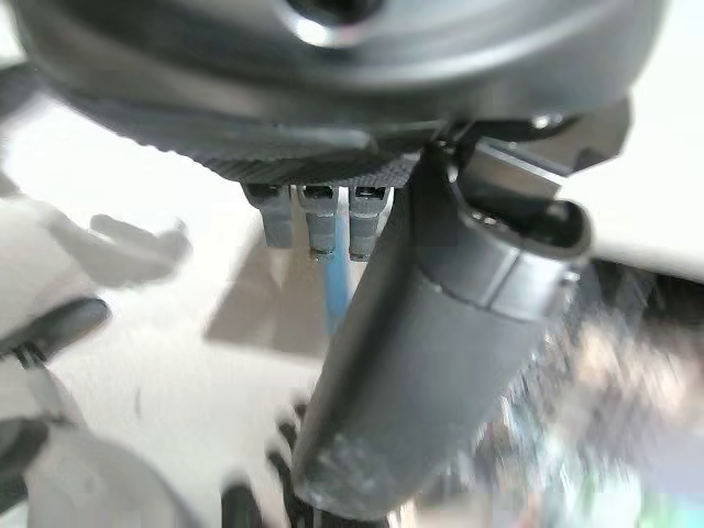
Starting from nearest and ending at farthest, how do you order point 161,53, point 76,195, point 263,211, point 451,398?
point 161,53
point 451,398
point 263,211
point 76,195

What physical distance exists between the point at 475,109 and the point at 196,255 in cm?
66.1

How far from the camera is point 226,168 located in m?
0.075

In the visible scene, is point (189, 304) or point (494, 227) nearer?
point (494, 227)

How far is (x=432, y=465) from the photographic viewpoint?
73 mm

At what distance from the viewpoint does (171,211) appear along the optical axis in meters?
0.607

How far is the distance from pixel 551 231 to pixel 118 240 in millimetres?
687

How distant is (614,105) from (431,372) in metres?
0.051

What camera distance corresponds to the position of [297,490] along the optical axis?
0.300ft

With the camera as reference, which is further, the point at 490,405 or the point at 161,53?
the point at 490,405

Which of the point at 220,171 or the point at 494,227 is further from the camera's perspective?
the point at 220,171

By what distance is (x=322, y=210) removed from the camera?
0.140 meters

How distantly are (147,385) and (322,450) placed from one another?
611 millimetres

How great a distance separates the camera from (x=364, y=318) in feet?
0.211

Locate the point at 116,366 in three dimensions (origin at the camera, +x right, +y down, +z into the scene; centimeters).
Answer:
(-40.9, 14.2, 54.2)

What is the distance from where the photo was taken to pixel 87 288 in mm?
545

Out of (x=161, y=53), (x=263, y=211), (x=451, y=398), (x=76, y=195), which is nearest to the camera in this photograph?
(x=161, y=53)

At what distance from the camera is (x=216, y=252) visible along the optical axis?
0.634 metres

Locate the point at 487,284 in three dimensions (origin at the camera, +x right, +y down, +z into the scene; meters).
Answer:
(0.018, 0.001, 0.050)

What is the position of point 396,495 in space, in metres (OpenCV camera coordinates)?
(0.007, 0.052, 0.080)

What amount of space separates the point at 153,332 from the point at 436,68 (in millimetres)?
668

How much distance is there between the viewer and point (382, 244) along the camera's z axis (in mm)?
64
